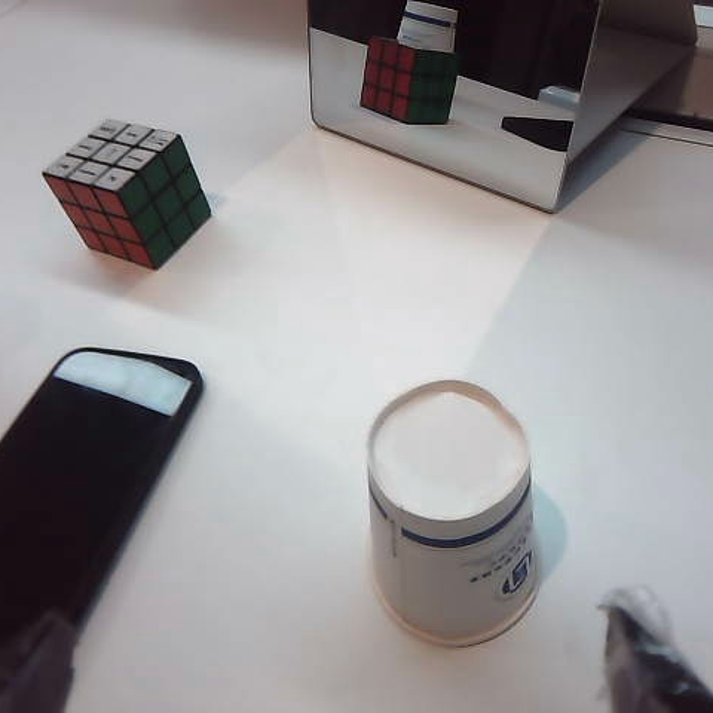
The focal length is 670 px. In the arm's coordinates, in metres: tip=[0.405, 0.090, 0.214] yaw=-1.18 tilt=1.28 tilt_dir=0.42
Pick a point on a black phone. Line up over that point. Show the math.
Black phone: at (46, 498)
Going straight down, the gripper lands: below the image
Gap right in the image ≈ -0.167 m
Gap up in the image ≈ 0.114 m
Image right, in the arm's axes = (cos(yaw), sin(yaw)) = (cos(-1.18), sin(-1.18)) = (0.381, -0.925)
Image up, in the arm's axes = (-sin(yaw), cos(yaw)) = (0.925, 0.381)
Move = gap right × image right + gap up × image up = -0.167 × (0.381, -0.925) + 0.114 × (0.925, 0.381) = (0.042, 0.198) m
New position = tip + move = (0.405, 0.090) + (0.042, 0.198) = (0.447, 0.288) m
Distance to move = √(0.042² + 0.198²) = 0.202 m
Lined up before moving (within 0.02 m)? 0.202 ≥ 0.02, so no
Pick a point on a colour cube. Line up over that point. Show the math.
Colour cube: at (129, 189)
Going straight down, the gripper lands: below the image
Gap right in the image ≈ -0.156 m
Gap up in the image ≈ 0.273 m
Image right, in the arm's axes = (cos(yaw), sin(yaw)) = (cos(-1.18), sin(-1.18)) = (0.381, -0.925)
Image up, in the arm's axes = (-sin(yaw), cos(yaw)) = (0.925, 0.381)
Move = gap right × image right + gap up × image up = -0.156 × (0.381, -0.925) + 0.273 × (0.925, 0.381) = (0.193, 0.248) m
New position = tip + move = (0.405, 0.090) + (0.193, 0.248) = (0.598, 0.338) m
Distance to move = √(0.193² + 0.248²) = 0.314 m
Lined up before moving (within 0.02 m)? 0.314 ≥ 0.02, so no
